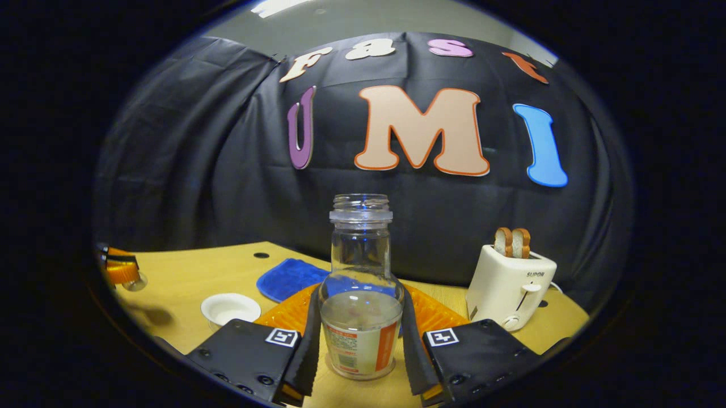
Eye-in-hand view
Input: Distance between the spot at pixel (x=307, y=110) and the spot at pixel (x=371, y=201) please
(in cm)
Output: around 50.4 cm
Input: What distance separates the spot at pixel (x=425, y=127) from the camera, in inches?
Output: around 16.1 in
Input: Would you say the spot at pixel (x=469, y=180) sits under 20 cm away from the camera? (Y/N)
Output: N
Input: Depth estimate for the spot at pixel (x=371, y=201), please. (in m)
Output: around 0.105 m
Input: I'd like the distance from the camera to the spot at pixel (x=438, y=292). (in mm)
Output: around 408 mm
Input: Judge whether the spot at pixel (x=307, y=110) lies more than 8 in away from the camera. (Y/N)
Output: Y
